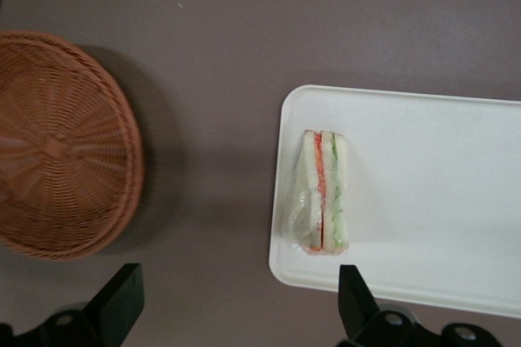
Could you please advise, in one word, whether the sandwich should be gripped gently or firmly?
Gently

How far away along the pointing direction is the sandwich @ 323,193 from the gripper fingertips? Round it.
21 cm.

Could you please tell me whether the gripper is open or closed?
It is open.

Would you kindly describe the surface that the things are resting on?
A plain grey-brown surface.

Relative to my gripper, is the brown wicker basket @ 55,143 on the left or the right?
Left.

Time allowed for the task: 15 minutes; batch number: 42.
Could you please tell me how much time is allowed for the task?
15 minutes

